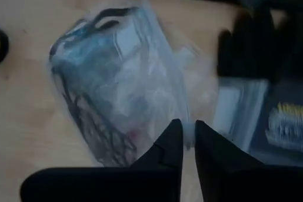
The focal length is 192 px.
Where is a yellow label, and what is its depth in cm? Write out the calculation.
Location: (289, 125)
Edge pixels: (287, 149), (295, 104)
Size in pixels = √((295 − 287)² + (149 − 104)²) = 46 px
True size ≈ 4.5 cm
Distance from the camera = focal length × true size ÷ size in pixels = 192 × 4.5 ÷ 46 = 18.8 cm
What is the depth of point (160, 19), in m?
0.24
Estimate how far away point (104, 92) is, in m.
0.22
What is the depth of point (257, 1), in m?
0.22
